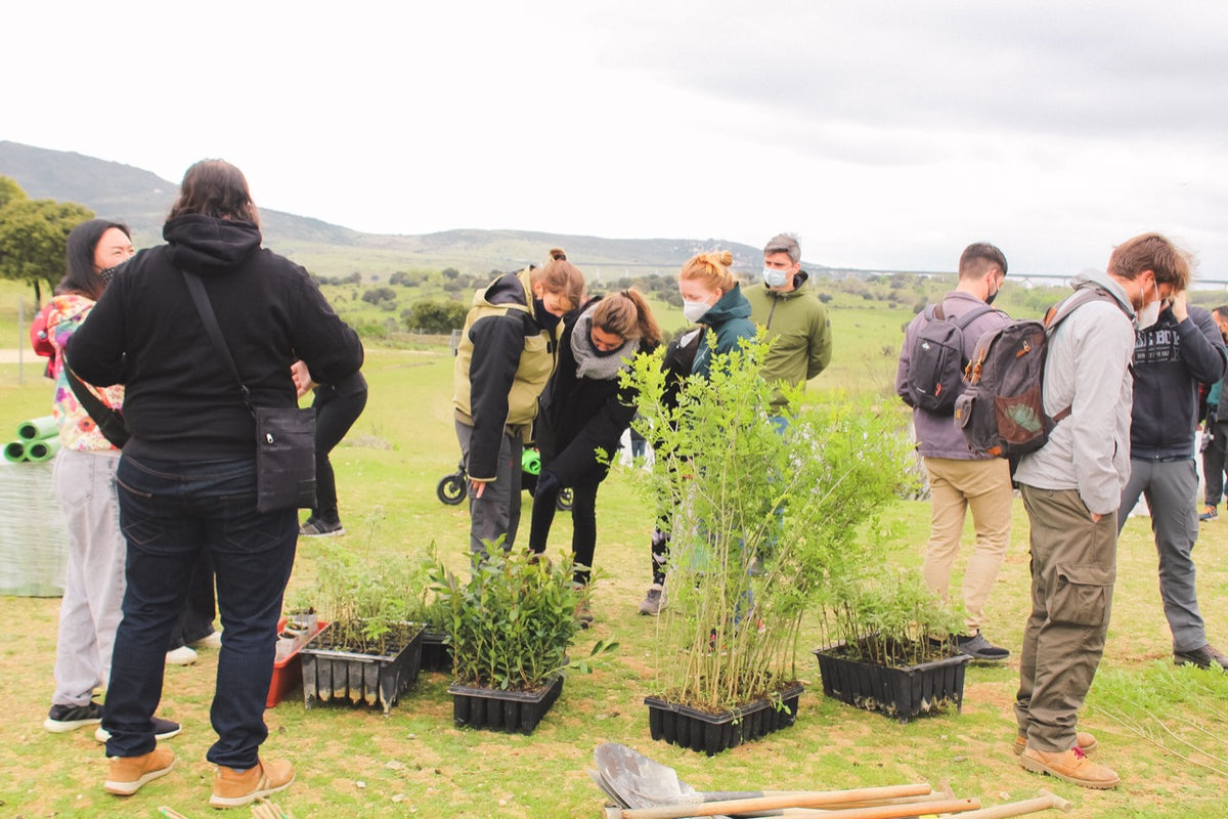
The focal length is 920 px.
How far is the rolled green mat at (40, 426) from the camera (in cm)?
558.2
